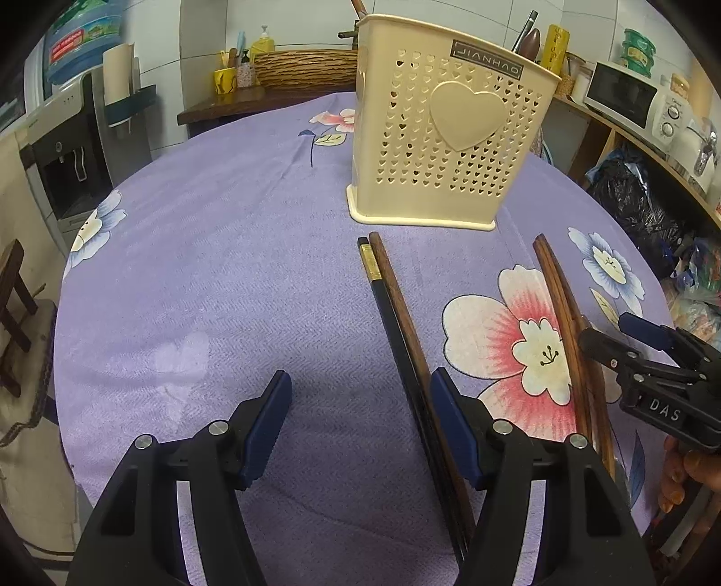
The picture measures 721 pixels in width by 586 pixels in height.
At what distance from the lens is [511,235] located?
0.227 metres

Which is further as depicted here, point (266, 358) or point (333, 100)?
point (333, 100)

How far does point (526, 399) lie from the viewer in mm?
130

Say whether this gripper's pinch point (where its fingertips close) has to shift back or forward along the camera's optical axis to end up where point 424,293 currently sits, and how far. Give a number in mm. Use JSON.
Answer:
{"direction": "forward", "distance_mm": 41}

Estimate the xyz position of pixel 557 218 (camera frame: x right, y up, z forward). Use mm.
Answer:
(248, 107, 275)

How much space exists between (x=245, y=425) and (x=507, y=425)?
81 millimetres

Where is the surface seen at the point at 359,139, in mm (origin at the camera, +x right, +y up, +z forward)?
(-1, 111, 166)

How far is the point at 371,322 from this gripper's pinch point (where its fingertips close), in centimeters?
3.4

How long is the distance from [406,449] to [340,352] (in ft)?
0.191

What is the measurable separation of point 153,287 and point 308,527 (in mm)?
171

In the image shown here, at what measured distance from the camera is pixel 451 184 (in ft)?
0.615

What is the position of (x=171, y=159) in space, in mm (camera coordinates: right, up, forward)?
(-257, 193, 271)

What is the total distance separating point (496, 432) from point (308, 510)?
0.266ft

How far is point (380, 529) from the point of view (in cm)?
8.7

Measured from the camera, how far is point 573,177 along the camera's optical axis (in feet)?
2.788

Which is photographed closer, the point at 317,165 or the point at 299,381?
the point at 299,381

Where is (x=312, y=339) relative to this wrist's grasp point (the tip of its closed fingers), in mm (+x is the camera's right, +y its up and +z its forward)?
(-25, 15, 12)

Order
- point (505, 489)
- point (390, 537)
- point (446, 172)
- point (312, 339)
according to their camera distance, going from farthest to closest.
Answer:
1. point (446, 172)
2. point (312, 339)
3. point (390, 537)
4. point (505, 489)

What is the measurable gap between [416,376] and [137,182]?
366mm

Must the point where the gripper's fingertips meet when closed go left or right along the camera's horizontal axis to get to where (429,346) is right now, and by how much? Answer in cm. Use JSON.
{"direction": "right", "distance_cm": 3.8}

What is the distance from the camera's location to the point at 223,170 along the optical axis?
0.826 ft

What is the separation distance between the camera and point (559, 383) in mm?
137

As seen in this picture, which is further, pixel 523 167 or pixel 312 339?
pixel 523 167

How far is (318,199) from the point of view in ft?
0.734

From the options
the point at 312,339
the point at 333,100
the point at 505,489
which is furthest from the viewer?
the point at 333,100

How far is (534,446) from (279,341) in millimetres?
123

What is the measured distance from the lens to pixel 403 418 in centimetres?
12.1
